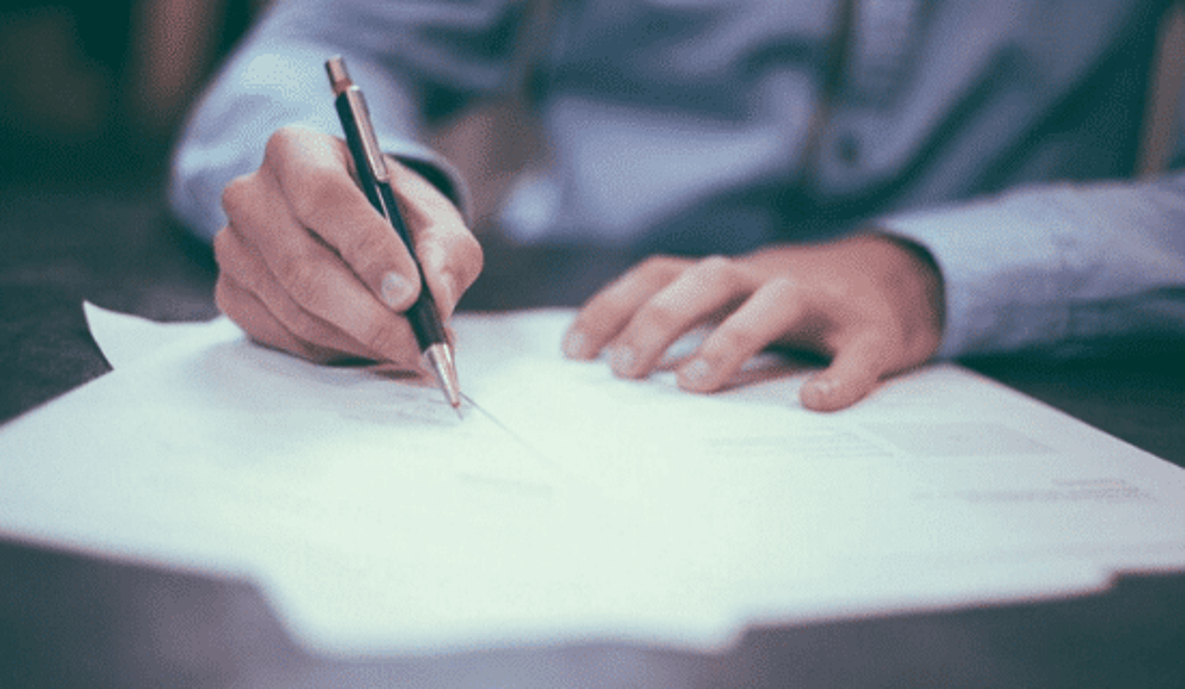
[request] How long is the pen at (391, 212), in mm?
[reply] Roughly 136 millimetres.
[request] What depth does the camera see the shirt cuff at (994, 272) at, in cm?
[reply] Roughly 41.2 centimetres.
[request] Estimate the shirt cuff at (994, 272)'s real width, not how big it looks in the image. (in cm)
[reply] Roughly 8.6 centimetres.
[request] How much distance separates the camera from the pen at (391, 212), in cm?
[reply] Roughly 31.8 centimetres.
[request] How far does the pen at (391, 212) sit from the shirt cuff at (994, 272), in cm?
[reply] Roughly 27.6 centimetres.
